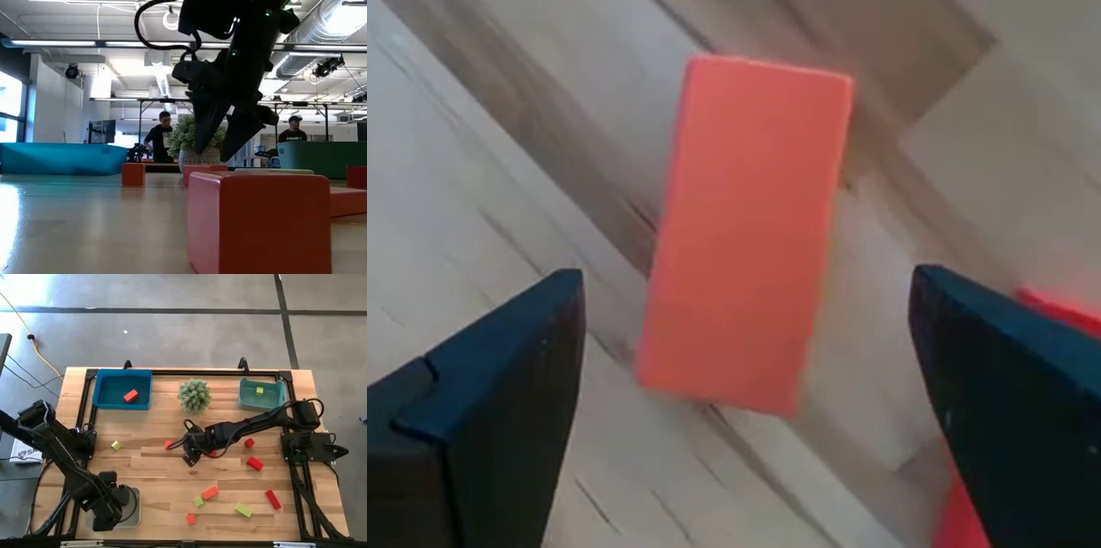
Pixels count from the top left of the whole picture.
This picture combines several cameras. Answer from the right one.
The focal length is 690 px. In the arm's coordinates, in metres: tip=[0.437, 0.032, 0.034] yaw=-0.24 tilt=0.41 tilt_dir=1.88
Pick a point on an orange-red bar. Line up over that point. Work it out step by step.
Orange-red bar: pixel (746, 232)
Where the gripper would land: (765, 283)
Error right in the picture ≈ -0.003 m
Error up in the picture ≈ 0.009 m
Picture right, in the arm's axes = (cos(yaw), sin(yaw)) = (cos(-0.24), sin(-0.24)) = (0.971, -0.238)
Picture up, in the arm's axes = (-sin(yaw), cos(yaw)) = (0.238, 0.971)
Move = error right * picture right + error up * picture up = -0.003 * (0.971, -0.238) + 0.009 * (0.238, 0.971) = (-0.001, 0.009) m
Goal = tip + move = (0.437, 0.032) + (-0.001, 0.009) = (0.436, 0.041) m
Length of the move = sqrt((-0.001)^2 + 0.009^2) = 0.009 m
Lined up before the move (within 0.02 m)? 0.009 < 0.02, so yes
